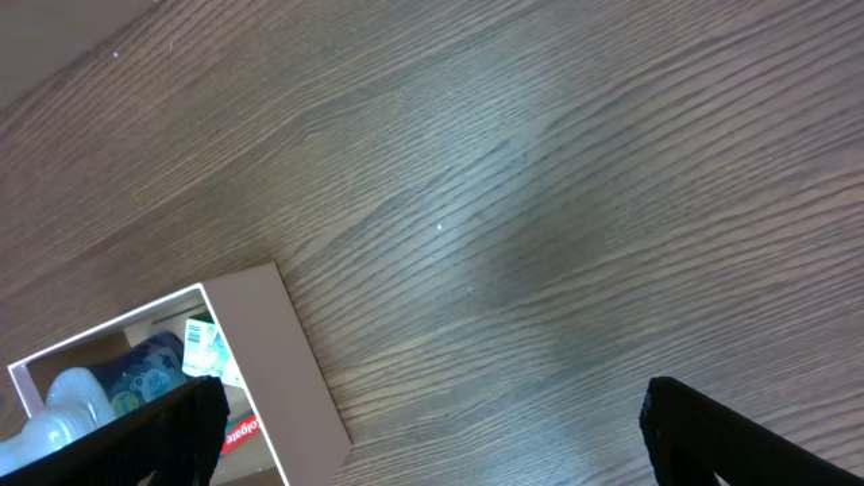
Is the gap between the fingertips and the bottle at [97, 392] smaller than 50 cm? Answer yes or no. Yes.
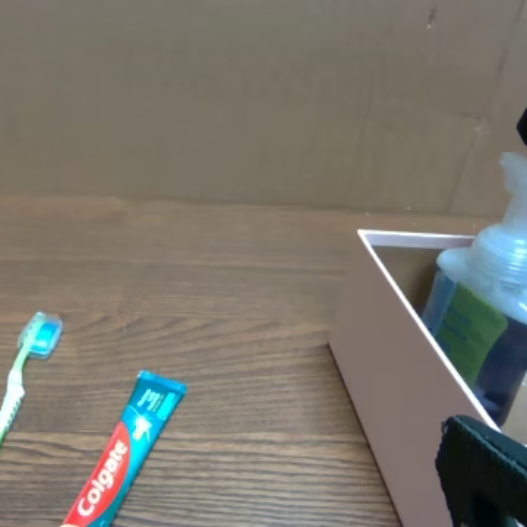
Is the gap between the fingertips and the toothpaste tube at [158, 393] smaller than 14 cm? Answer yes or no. No.
